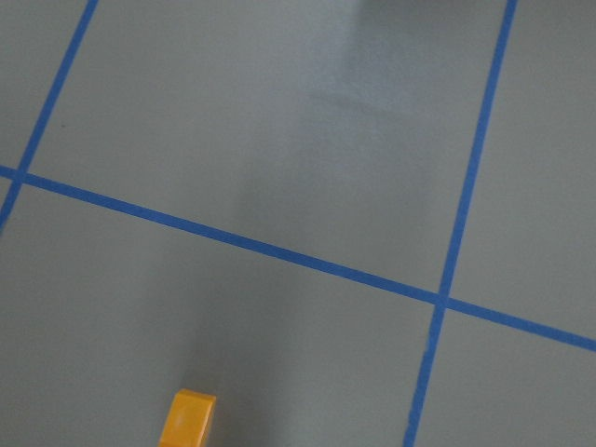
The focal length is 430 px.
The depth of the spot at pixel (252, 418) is 366 millimeters.
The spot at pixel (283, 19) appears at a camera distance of 425 millimeters.
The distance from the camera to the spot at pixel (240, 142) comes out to 404 millimeters.
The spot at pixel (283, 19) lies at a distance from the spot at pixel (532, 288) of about 346 millimeters.
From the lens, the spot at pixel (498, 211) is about 397 millimeters away.
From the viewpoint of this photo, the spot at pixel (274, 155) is 403 millimeters away.
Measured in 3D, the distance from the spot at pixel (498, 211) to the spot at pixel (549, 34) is 191 millimeters.
